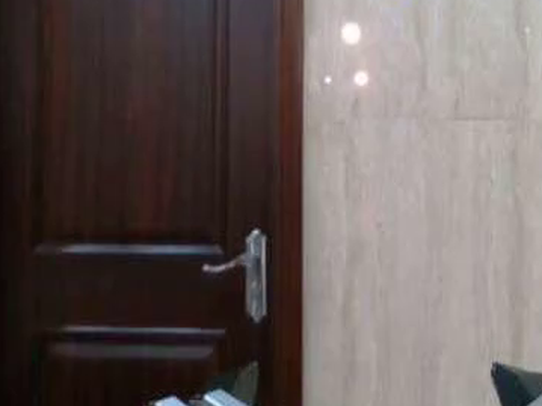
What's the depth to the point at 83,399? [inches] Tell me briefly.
Estimated at 45.5 inches.
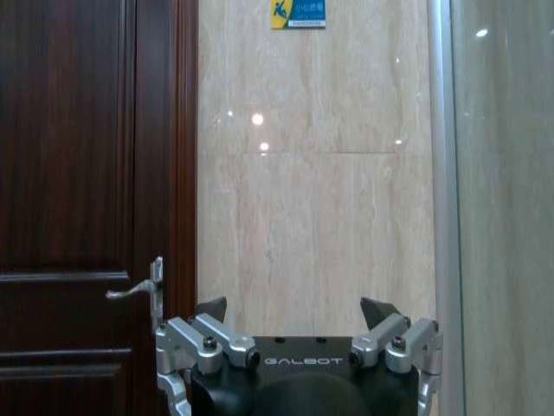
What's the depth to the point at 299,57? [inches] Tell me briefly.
Estimated at 23.9 inches.
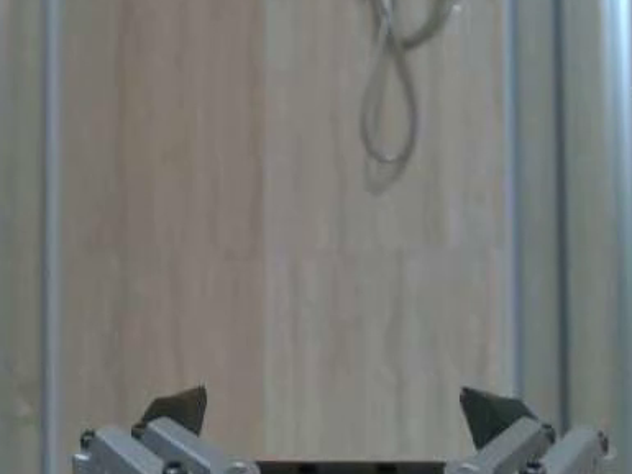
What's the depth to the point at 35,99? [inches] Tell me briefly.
Estimated at 21.6 inches.
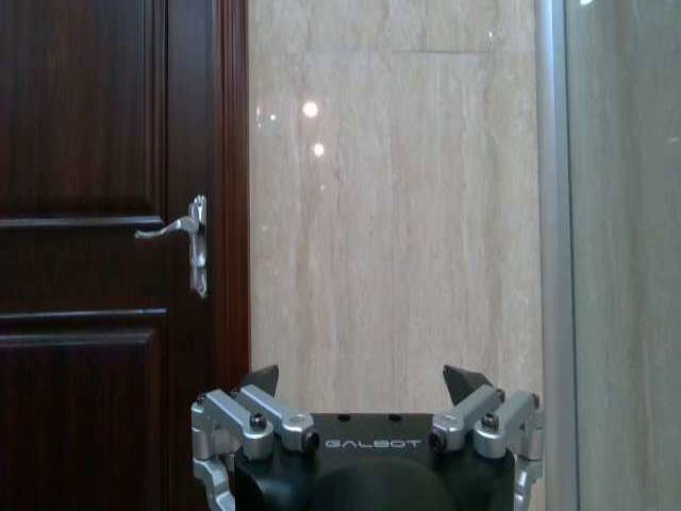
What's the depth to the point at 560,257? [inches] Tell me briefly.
Estimated at 22.1 inches.
